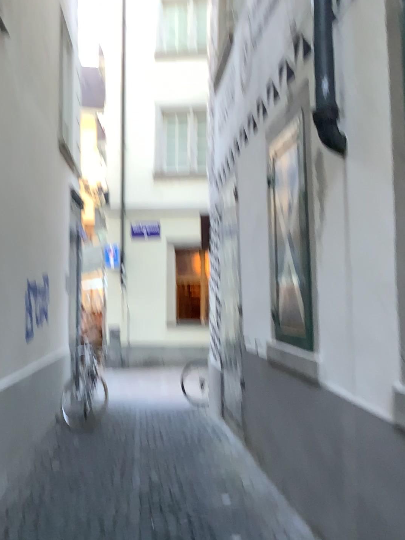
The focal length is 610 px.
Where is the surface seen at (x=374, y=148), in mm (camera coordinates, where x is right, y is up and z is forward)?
(752, 529, 2702)

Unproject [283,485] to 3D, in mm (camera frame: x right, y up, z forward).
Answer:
(576, -1534, 4326)

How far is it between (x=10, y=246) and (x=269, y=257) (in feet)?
6.93

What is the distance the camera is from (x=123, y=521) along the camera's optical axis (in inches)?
153

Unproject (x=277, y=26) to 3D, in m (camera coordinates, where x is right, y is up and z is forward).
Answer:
(0.53, 1.72, 4.34)

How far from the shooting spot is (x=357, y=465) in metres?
2.91

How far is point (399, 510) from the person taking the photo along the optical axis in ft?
7.94

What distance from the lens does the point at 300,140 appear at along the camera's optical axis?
3.83m

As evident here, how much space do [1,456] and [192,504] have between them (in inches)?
56.3

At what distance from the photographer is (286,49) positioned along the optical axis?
4065 mm

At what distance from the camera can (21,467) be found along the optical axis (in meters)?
4.83

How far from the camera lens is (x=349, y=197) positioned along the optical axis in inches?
120

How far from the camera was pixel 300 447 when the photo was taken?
153 inches

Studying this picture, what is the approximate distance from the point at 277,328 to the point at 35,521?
2.13 metres

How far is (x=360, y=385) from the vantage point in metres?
2.93
